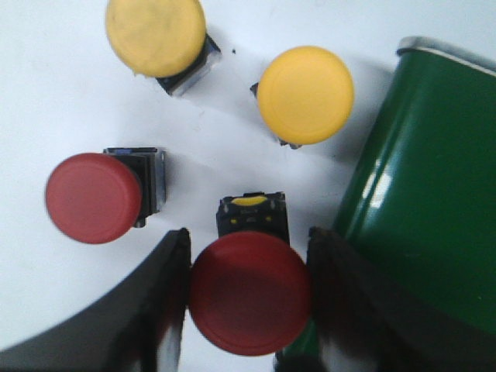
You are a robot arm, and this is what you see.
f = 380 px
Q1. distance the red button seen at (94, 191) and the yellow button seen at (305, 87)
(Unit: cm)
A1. About 9 cm

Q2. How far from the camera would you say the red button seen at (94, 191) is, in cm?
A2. About 15 cm

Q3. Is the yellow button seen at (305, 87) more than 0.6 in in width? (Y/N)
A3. Y

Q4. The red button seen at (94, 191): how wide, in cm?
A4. About 4 cm

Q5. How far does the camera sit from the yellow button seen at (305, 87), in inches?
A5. About 6 in

